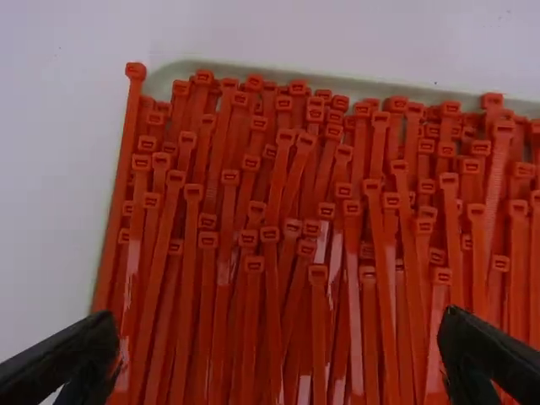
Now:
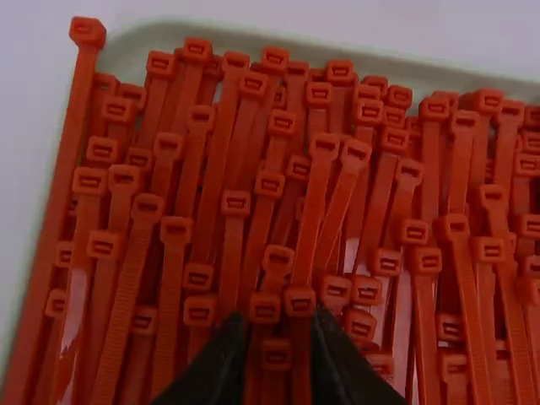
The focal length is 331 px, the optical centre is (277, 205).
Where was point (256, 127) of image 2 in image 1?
[242, 127]
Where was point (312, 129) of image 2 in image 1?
[279, 127]
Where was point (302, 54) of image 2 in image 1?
[273, 77]
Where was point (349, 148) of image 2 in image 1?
[301, 138]
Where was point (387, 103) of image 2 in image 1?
[332, 107]
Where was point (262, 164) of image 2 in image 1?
[247, 150]
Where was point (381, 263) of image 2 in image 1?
[322, 211]
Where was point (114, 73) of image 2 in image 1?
[152, 96]
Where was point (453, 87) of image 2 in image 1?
[377, 94]
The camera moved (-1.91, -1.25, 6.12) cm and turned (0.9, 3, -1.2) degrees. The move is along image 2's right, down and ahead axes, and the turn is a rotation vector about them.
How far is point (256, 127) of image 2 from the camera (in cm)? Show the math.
Match in image 1: (242, 127)
Lens distortion: small
With the camera's turn undone = (242, 127) rotated by (-0.9, -3, 1.2) degrees = (226, 131)
Shift in x = 226 - 256 = -30 px
Pixels from centre = 226 - 277 = -51 px
Depth = (focal length × move right - pixels from centre × move ahead) / shift = (331 × (-1.91) - (-51) × 6.12) / (-30) = (-632.21 - (-312.12)) / (-30) = -320.09 / (-30) = 10.7 cm
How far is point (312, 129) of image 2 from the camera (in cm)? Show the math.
Match in image 1: (279, 127)
Lens distortion: small
With the camera's turn undone = (279, 127) rotated by (-0.9, -3, 1.2) degrees = (263, 132)
Shift in x = 263 - 312 = -49 px
Pixels from centre = 263 - 277 = -14 px
Depth = (focal length × move right - pixels from centre × move ahead) / shift = (331 × (-1.91) - (-14) × 6.12) / (-49) = (-632.21 - (-85.68)) / (-49) = -546.53 / (-49) = 11.2 cm
